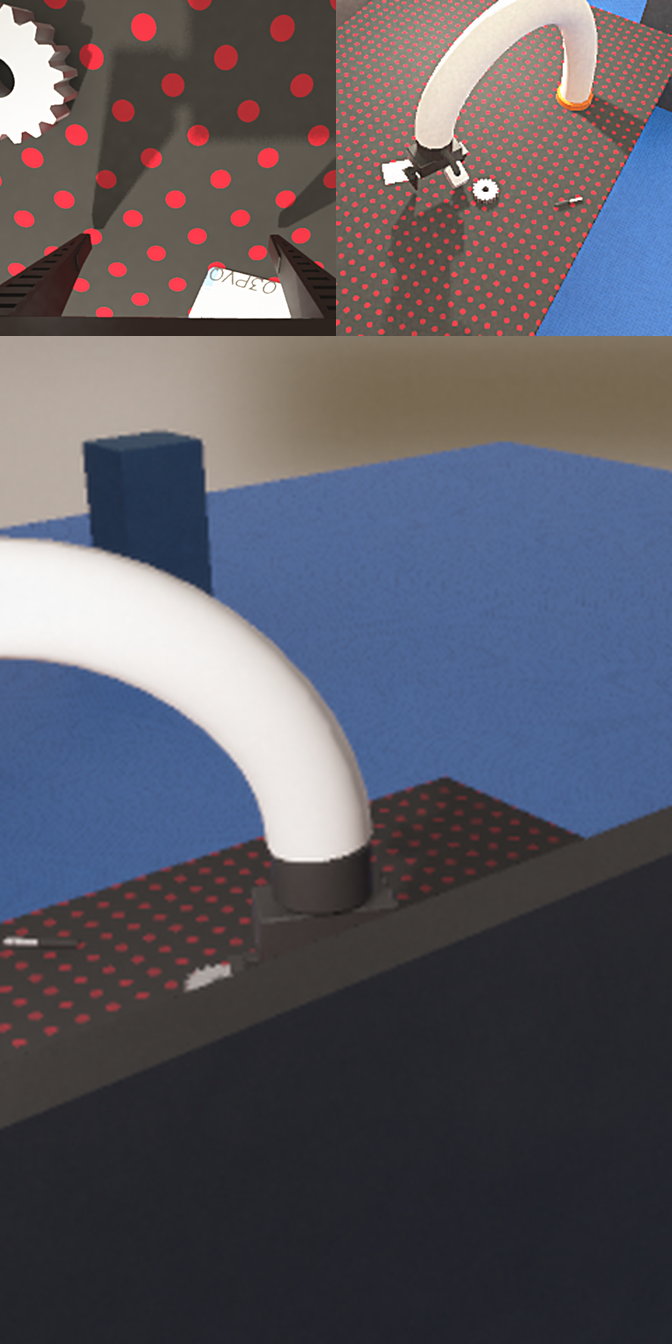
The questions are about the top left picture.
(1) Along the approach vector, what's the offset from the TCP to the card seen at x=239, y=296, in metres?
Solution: Something like 0.010m.
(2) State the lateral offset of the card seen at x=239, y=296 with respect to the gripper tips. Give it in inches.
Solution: 1.4in to the right.
